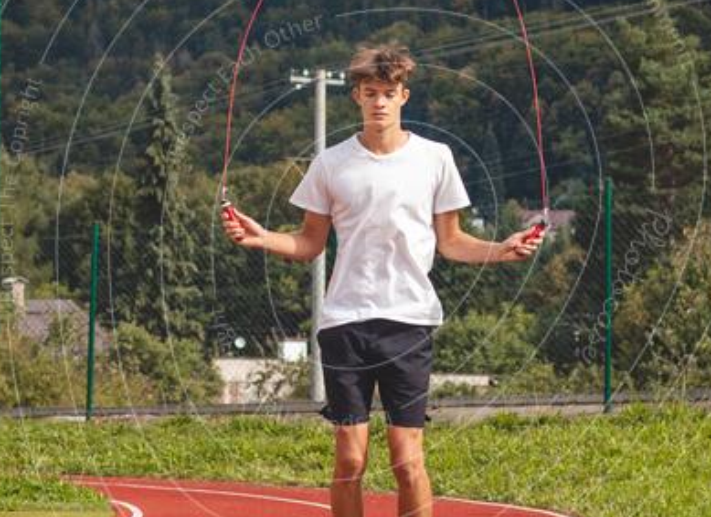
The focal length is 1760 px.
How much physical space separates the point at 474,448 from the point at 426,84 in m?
16.3

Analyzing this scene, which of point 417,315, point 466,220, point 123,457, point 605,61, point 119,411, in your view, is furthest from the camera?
point 605,61

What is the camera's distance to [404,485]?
7.70 meters

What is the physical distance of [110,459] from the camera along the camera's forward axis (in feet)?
68.4

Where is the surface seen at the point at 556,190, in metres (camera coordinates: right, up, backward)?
(4.14, 1.39, -36.26)

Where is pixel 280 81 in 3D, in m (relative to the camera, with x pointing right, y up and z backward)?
(-1.35, 3.20, -31.93)

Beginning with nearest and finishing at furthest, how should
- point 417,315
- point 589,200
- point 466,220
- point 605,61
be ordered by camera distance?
point 417,315 → point 589,200 → point 466,220 → point 605,61

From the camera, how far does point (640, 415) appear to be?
1945 centimetres

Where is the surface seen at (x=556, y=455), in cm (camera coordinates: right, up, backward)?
(205, -202, -1794)

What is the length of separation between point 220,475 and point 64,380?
8203mm

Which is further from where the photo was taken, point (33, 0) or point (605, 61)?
point (605, 61)

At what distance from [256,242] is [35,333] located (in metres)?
24.1

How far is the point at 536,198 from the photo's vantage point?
41.4 metres

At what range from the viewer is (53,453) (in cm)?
2117

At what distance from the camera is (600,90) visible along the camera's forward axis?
3965 cm

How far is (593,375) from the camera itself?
2403 centimetres

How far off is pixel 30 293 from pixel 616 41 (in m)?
14.1

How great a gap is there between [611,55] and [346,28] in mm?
6015

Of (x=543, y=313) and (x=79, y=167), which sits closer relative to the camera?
(x=543, y=313)

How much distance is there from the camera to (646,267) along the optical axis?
26162 millimetres

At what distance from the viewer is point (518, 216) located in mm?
37757

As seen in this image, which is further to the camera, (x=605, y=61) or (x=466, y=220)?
(x=605, y=61)

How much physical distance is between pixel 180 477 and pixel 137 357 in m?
8.09
